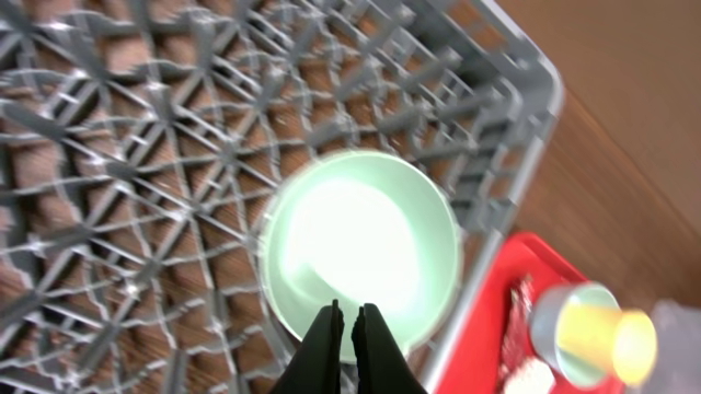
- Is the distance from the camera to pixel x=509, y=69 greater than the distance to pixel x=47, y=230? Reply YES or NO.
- YES
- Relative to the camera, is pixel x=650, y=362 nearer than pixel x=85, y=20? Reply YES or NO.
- NO
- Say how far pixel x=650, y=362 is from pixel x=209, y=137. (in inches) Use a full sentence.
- A straight line from pixel x=650, y=362 to pixel x=209, y=137 would be 20.1 in long.
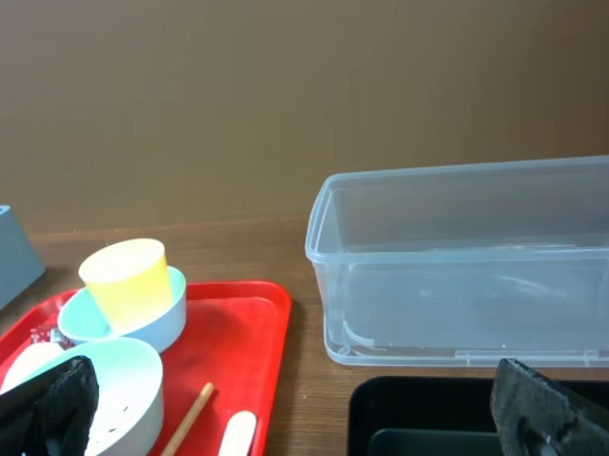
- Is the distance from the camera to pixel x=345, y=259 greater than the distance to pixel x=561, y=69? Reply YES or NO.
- NO
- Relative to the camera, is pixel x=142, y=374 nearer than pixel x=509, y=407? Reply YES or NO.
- NO
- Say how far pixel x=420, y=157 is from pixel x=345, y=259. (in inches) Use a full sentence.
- A straight line from pixel x=420, y=157 to pixel x=345, y=259 would be 13.0 in long.
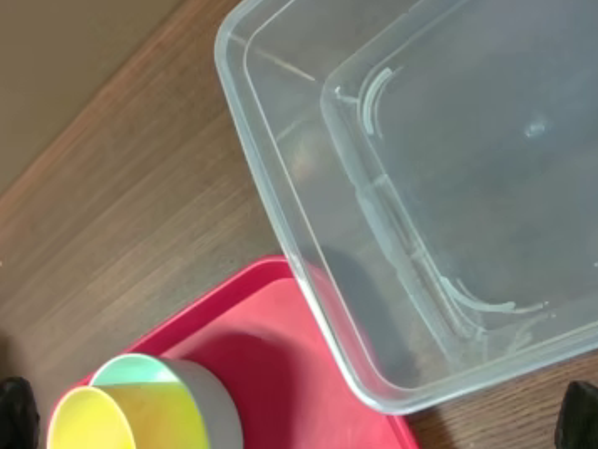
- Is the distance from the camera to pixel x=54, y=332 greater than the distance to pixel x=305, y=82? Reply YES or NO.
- YES
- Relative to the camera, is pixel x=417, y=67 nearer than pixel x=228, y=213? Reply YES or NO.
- YES
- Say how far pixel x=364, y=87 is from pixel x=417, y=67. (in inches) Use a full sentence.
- A straight line from pixel x=364, y=87 to pixel x=417, y=67 would be 1.3 in long.
